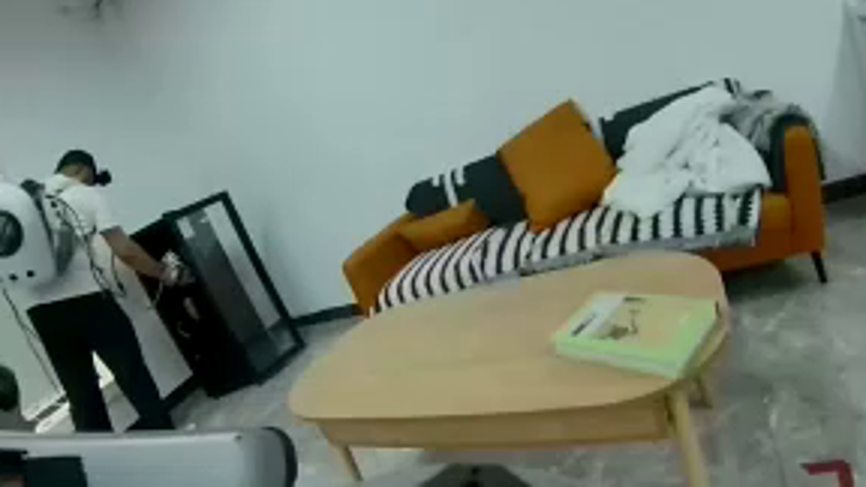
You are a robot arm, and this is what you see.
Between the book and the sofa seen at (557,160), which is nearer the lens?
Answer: the book
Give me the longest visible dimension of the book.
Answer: approximately 10.2 inches
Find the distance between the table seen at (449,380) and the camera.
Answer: approximately 32.5 inches
